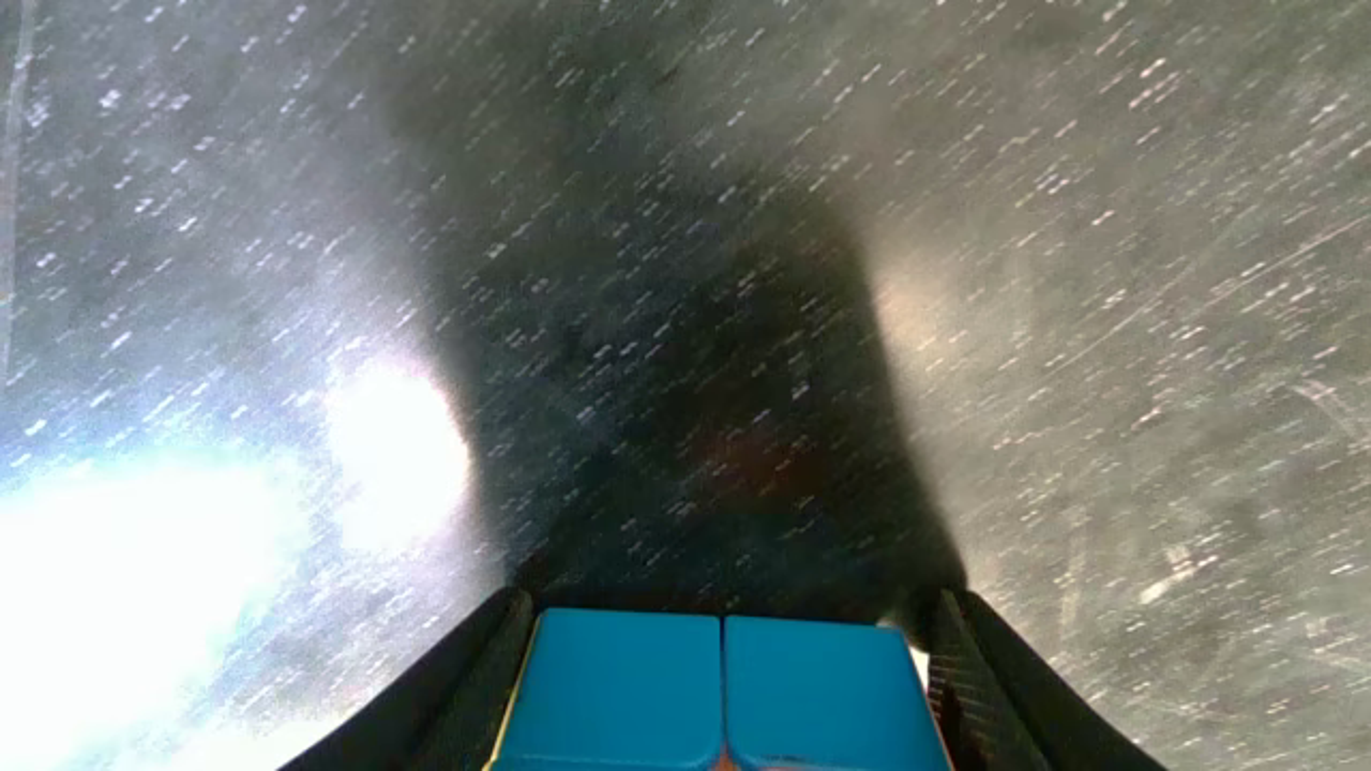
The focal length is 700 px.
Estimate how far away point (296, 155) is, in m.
0.076
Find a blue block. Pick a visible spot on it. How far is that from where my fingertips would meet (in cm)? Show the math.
Where the fingertips would meet: at (684, 607), depth ≈ 9.9 cm
Blue block: at (622, 692), depth ≈ 8.1 cm
Forward = object depth − fingertip depth = 8.1 − 9.9 = -1.8 cm
Right of the fingertips ≈ -0.7 cm
Down from the fingertips ≈ 0.4 cm
Total distance = √(forward² + right² + down²) = √((-1.8)² + (-0.7)² + 0.4²) = 2.0 cm
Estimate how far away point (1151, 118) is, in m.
0.077
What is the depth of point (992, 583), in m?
0.101
